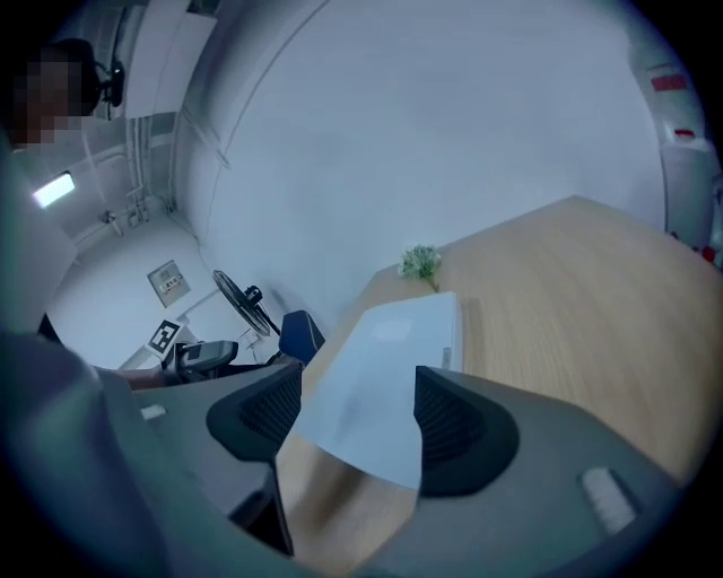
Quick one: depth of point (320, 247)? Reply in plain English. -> Point (320, 247) appears at a camera distance of 1.056 m.
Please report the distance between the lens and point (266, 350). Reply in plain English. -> Measured from the camera, point (266, 350) is 2.975 m away.
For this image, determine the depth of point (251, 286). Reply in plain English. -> From the viewpoint of this photo, point (251, 286) is 1.638 m away.
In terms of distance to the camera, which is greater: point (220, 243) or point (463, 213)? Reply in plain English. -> Ranking point (220, 243) and point (463, 213) by depth, the farther comes out as point (220, 243).
